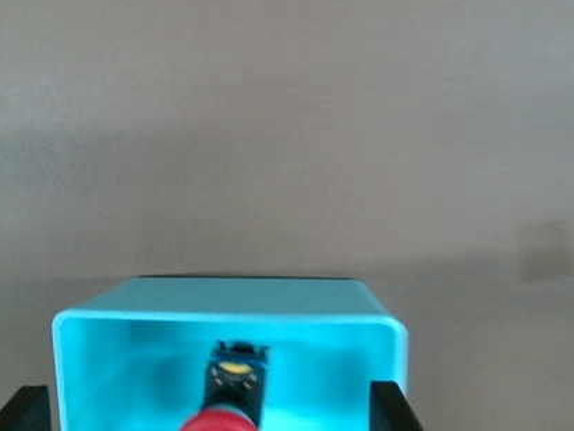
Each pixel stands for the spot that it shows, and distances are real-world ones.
Q: From the spot at (10, 373), how far is the spot at (427, 289)?
A: 0.234 m
Q: Tell me if the bin at (96, 360) is farther away than the spot at (433, 385). Yes or no?
A: no
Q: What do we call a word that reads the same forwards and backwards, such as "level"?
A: A word that reads the same in both directions is called a palindrome.
Q: I'd like the distance from the camera to the spot at (383, 377).
A: 0.243 m
Q: i need the depth for the spot at (393, 389)
A: 0.146 m
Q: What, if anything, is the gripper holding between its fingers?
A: The gripper doesn't appear to be holding anything, as its fingers are spread wide apart.
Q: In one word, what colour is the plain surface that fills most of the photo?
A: Grey
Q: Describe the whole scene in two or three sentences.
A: A light blue, open container sits on a plain greyish surface, partly cut off by the bottom of the photo. Inside it is a dark item with a yellow mark, next to something rounded and red. Black gripper fingers show at the lower left and lower right.
